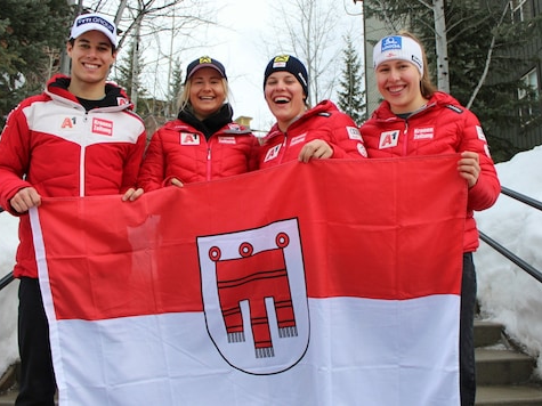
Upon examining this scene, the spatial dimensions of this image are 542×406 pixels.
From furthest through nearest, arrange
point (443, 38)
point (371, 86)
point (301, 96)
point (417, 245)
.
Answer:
1. point (371, 86)
2. point (443, 38)
3. point (301, 96)
4. point (417, 245)

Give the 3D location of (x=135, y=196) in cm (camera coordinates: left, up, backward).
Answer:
(74, 3, -287)

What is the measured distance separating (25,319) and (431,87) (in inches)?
96.7

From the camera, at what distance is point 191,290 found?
9.19 feet

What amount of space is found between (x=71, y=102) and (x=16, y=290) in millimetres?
2233

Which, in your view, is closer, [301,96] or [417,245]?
[417,245]

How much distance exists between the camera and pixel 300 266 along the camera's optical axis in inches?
104

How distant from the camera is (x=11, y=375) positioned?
12.7ft

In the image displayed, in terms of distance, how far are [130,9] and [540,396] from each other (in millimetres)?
10753

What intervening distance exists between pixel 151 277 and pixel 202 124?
960 mm

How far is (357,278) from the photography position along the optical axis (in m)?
2.58

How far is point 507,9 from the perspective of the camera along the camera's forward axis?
11.2 m

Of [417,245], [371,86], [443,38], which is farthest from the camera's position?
[371,86]

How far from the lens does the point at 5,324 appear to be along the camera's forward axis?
407 cm

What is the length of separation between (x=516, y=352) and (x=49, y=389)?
3.39 metres

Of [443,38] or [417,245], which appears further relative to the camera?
[443,38]

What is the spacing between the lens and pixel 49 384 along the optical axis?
8.59 ft

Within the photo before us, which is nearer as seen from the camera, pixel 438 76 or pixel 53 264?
pixel 53 264

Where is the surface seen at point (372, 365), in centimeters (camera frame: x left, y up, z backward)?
(-49, -78, -250)

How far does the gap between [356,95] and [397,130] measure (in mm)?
26284

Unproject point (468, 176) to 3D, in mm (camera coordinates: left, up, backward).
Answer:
(-954, 130, -2498)

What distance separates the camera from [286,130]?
9.86 ft

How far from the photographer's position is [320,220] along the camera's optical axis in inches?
103
